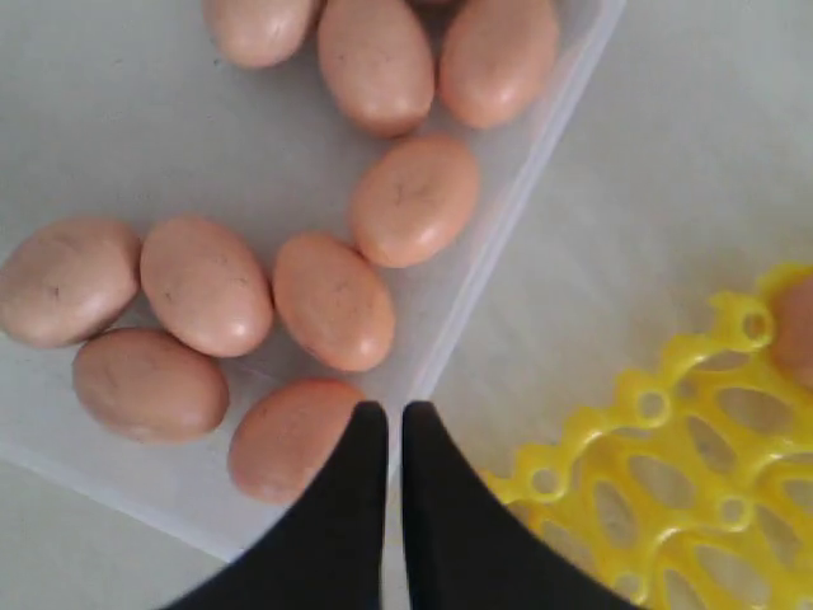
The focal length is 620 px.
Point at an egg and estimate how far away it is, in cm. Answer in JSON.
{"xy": [294, 439], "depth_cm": 22.9}
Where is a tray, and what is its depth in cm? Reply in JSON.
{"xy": [610, 439], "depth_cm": 27.8}
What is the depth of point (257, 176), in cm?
27.0
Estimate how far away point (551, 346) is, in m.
0.278
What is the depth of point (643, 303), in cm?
27.8
